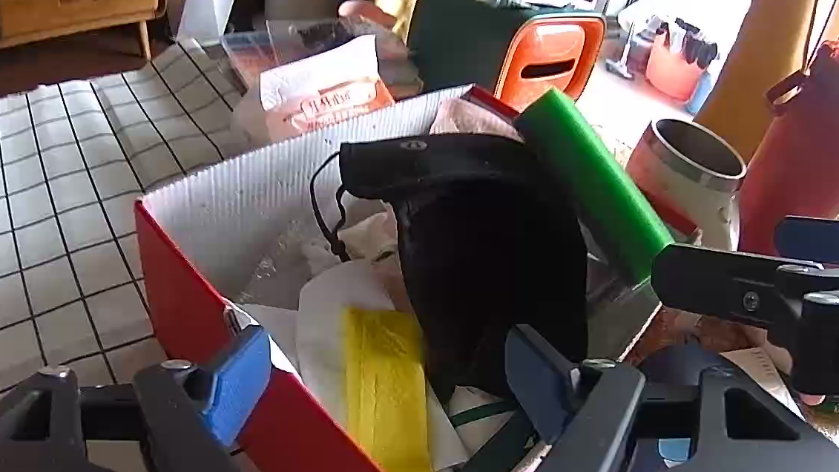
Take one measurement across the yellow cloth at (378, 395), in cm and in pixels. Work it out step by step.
Real size ≈ 3.7 cm
Edges: (346, 398), (425, 391)
Apparent size = √((425 - 346)² + (398 - 391)²) = 79 px
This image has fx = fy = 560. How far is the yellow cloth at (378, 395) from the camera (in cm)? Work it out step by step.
Distance from the camera = focal length · real size / apparent size = 560 · 3.7 / 79 = 26.2 cm
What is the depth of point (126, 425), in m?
0.085
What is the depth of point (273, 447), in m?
0.228
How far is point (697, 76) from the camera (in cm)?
218.4
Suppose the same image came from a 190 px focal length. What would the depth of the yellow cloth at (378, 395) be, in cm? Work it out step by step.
Distance from the camera = focal length · real size / apparent size = 190 · 3.7 / 79 = 8.9 cm
